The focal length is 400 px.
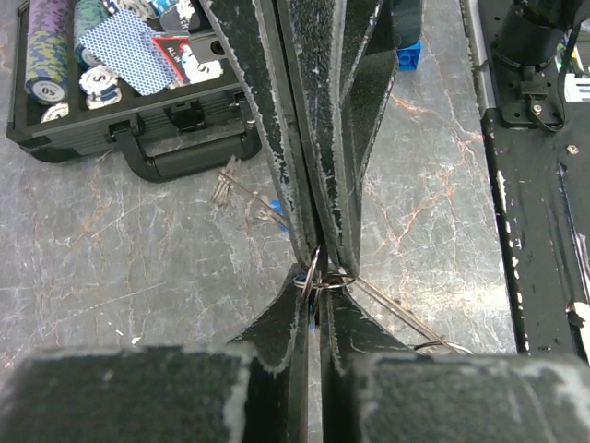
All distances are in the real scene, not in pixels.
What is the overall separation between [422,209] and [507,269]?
95mm

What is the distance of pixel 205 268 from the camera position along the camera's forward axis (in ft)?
1.25

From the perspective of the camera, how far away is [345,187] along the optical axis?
0.277ft

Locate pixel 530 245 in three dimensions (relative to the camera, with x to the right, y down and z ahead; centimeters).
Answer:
(21.8, 2.3, 35.4)

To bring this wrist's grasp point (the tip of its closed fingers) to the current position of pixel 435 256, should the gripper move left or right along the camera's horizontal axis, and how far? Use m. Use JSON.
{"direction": "right", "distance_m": 0.122}

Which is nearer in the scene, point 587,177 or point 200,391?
point 200,391

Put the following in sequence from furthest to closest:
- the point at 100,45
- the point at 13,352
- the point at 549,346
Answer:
the point at 100,45, the point at 13,352, the point at 549,346

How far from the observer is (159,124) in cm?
40.5

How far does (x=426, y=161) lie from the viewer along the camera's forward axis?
1.313 feet

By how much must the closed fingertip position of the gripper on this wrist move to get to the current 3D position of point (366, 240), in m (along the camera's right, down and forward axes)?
(0.060, -0.001, 0.225)

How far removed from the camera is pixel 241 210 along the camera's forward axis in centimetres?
39.9

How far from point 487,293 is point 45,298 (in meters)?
0.41

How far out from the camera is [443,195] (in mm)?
384

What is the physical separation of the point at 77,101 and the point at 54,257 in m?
0.15

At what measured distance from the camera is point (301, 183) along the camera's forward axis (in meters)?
0.09

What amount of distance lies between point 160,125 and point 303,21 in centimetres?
36.0

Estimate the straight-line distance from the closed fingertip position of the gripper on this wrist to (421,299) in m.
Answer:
0.23

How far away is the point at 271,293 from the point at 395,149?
0.19m

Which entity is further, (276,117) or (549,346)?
(549,346)

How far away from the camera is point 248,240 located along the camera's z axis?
1.266 ft

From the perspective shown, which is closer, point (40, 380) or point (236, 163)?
point (40, 380)

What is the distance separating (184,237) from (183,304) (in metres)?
0.07

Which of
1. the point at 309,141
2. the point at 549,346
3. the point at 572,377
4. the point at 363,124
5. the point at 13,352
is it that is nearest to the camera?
the point at 572,377

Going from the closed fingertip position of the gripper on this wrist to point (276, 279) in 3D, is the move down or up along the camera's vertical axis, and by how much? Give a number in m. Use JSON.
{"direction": "down", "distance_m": 0.034}

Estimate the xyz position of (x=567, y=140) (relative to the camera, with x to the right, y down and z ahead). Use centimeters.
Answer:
(27.9, -8.3, 38.9)

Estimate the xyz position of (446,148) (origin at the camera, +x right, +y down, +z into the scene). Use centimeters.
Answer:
(15.8, -7.6, 40.4)

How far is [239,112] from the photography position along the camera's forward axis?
0.41 m
